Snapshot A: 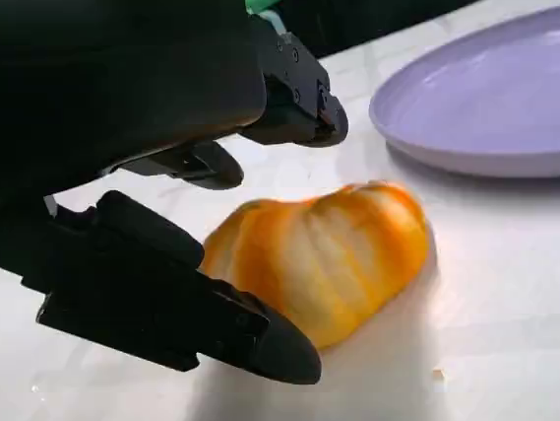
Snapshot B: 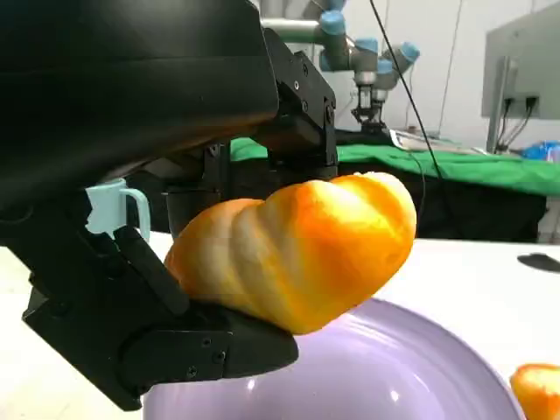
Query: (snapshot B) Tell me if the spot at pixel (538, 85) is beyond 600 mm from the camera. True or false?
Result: true
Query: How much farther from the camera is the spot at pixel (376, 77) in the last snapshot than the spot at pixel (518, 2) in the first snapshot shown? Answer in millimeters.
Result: 714 mm
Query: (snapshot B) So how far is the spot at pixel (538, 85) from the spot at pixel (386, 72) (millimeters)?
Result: 514 mm
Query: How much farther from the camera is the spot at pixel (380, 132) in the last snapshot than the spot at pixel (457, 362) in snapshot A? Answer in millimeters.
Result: 1120 mm
